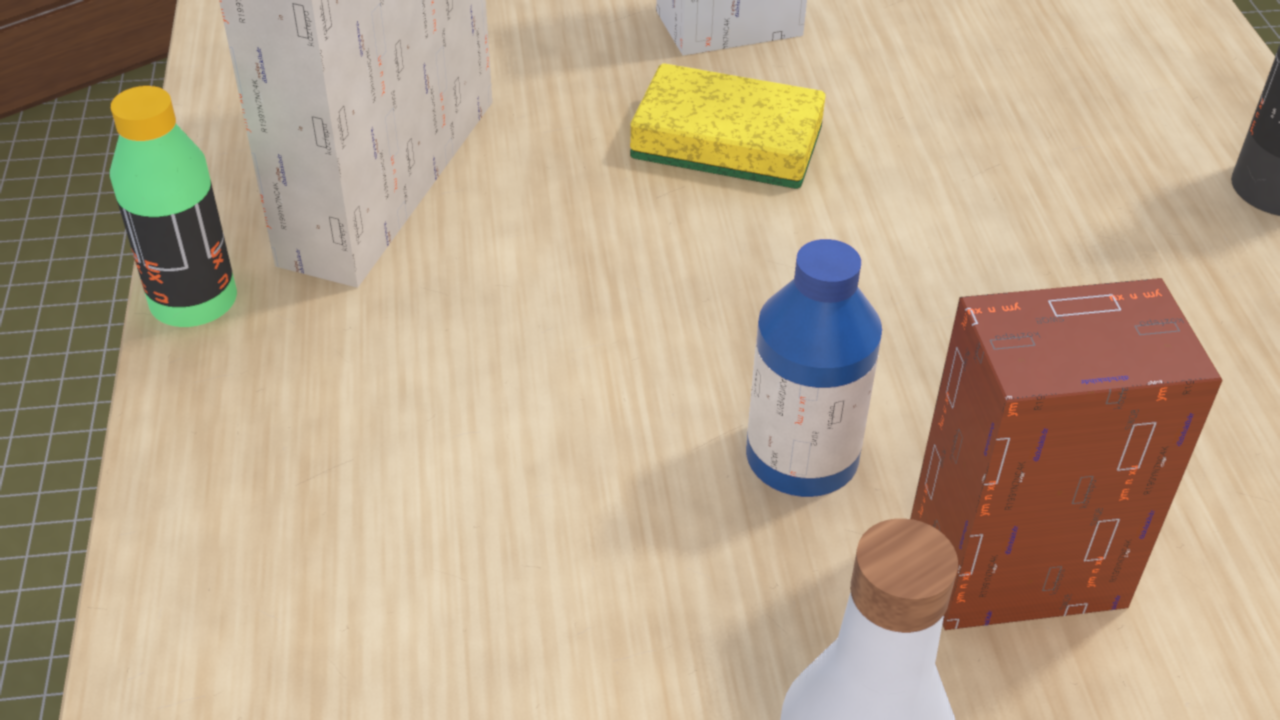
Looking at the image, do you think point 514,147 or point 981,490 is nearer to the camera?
point 981,490

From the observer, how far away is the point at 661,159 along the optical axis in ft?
3.120

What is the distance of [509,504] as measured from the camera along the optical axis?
75.4 centimetres

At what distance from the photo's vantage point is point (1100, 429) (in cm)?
61.3

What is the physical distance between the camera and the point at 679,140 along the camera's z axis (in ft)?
3.073

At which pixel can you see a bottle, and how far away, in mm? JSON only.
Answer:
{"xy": [169, 212], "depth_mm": 786}

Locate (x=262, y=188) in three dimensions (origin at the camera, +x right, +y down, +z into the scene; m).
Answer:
(-0.212, -0.096, 0.837)

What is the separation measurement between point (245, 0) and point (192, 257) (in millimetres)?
147

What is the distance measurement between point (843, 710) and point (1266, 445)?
1.363 feet

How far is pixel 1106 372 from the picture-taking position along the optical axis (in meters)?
0.604

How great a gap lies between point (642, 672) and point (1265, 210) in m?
0.515

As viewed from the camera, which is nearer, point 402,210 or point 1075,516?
point 1075,516

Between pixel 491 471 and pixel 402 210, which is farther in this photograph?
pixel 402 210

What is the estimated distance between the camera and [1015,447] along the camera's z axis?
0.613 meters

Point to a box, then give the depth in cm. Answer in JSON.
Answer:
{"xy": [1060, 445], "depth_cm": 61.7}

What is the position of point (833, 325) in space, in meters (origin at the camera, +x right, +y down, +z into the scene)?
(0.090, -0.016, 0.690)

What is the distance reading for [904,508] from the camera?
756mm

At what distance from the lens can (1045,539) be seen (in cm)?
66.3

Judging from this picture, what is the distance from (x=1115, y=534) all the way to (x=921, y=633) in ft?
0.835
